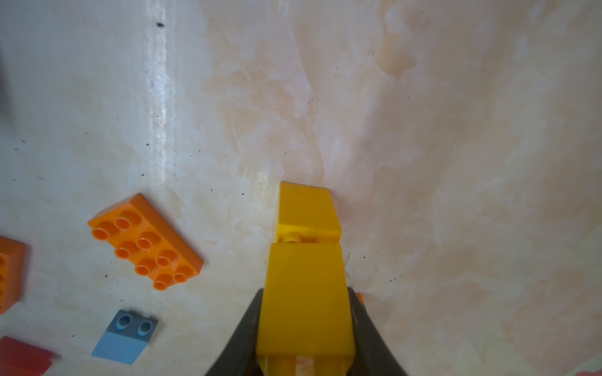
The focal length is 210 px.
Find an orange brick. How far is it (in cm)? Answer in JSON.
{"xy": [130, 225], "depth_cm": 12.1}
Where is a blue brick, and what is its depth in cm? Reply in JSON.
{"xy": [124, 341], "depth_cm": 16.8}
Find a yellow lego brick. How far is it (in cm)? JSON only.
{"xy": [306, 326], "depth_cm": 6.7}
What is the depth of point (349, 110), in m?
0.115
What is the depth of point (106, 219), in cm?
12.2
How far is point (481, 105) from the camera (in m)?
0.121
